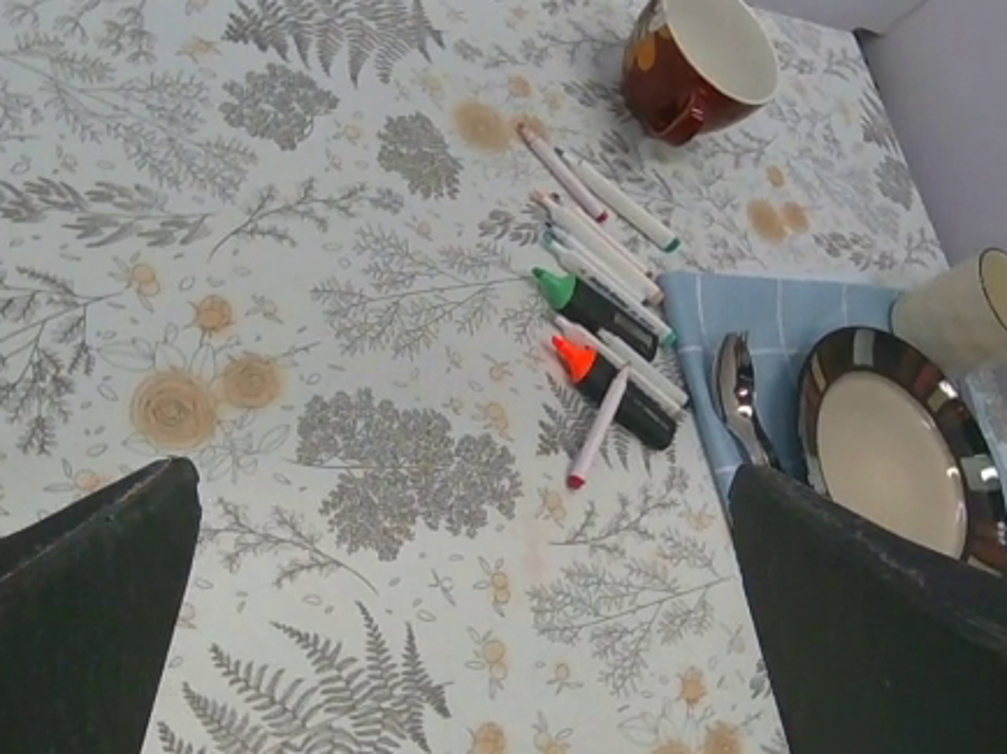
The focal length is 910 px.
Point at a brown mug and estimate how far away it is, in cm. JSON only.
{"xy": [699, 56], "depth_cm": 65.9}
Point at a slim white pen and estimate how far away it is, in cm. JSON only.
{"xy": [585, 458], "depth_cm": 52.7}
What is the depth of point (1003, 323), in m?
0.671
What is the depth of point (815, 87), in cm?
84.0
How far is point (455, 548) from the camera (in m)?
0.473
